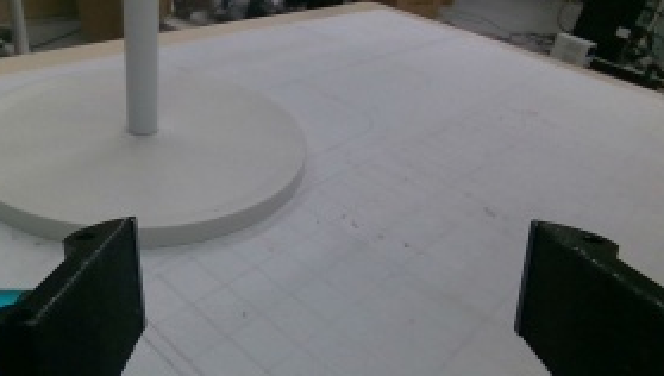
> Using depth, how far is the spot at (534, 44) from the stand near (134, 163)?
3.307 m
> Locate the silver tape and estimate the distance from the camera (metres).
Not found
